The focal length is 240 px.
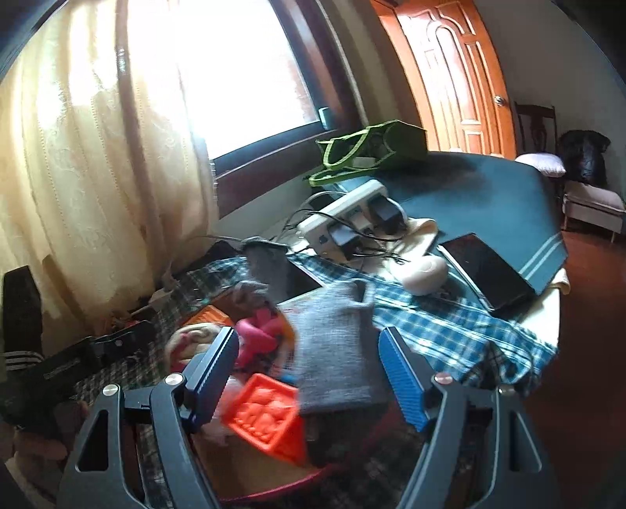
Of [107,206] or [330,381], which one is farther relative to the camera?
[107,206]

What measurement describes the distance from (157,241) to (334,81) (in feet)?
3.058

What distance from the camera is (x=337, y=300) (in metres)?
0.149

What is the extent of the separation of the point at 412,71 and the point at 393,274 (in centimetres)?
211.5

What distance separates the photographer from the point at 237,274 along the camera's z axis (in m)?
0.426

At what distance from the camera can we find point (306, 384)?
0.119 meters

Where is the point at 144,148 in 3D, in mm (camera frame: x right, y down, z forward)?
(-354, -258, 386)

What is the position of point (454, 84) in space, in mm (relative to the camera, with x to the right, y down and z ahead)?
(1137, -1413, 1186)

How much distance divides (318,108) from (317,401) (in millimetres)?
1135

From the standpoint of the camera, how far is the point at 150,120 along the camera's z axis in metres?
0.426

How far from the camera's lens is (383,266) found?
36.9 cm

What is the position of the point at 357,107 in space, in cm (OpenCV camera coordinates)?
(21.9, -70.9, 88.4)

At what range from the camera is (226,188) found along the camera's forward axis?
2.150 ft

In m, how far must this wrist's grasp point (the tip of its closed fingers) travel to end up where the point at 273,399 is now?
0.071

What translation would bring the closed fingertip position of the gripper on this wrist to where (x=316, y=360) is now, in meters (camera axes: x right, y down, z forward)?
(0.004, 0.015, -0.004)

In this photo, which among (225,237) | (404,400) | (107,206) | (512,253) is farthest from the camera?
(225,237)

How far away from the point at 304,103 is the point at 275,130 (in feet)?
0.711

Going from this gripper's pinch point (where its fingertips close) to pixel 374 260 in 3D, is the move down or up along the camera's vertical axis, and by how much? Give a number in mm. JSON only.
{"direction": "up", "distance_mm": 46}

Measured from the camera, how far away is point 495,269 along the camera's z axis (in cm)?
24.5

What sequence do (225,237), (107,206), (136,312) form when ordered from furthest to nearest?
(225,237), (136,312), (107,206)

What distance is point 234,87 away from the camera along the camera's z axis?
69.8 cm

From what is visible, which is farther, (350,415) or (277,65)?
(277,65)

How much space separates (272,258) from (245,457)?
0.705 feet

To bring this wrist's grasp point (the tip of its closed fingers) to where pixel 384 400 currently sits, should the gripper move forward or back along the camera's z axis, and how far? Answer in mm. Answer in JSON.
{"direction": "back", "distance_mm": 25}

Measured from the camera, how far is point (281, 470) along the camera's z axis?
0.143 m

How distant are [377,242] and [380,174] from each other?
327 millimetres

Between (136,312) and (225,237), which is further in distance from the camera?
(225,237)
